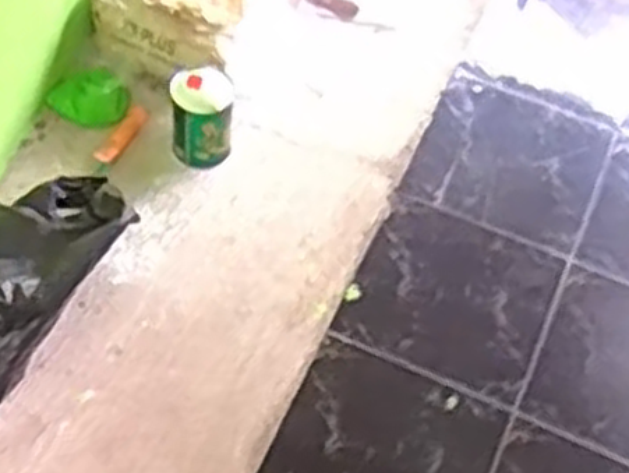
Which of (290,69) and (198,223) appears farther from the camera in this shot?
(290,69)

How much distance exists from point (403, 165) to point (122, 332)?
58.3 centimetres

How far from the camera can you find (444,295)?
5.779 ft

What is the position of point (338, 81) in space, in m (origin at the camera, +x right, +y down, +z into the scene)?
(0.041, -0.278, 1.979)

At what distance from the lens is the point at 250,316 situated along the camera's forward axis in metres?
1.695

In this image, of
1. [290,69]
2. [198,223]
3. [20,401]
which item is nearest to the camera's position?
[20,401]

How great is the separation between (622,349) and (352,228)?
0.466 m

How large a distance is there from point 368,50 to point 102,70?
1.646ft

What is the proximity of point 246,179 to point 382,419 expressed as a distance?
480 millimetres

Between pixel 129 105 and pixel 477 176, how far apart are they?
2.036ft

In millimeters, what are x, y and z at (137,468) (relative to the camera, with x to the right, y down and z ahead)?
(-254, 334, 1513)

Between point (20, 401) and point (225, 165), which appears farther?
point (225, 165)

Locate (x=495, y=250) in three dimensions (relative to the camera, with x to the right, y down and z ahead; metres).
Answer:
(0.301, 0.025, 1.838)

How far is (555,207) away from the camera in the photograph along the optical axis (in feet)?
6.295

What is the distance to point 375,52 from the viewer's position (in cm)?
206.0

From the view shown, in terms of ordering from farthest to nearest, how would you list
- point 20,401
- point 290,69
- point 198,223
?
1. point 290,69
2. point 198,223
3. point 20,401

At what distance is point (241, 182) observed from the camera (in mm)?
1823

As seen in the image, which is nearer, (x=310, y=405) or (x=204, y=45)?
(x=310, y=405)

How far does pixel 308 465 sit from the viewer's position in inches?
61.39

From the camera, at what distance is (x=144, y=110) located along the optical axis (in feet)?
6.084

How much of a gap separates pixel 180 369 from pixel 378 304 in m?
0.339

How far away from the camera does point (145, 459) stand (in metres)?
1.524

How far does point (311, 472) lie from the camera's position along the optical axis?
5.096ft
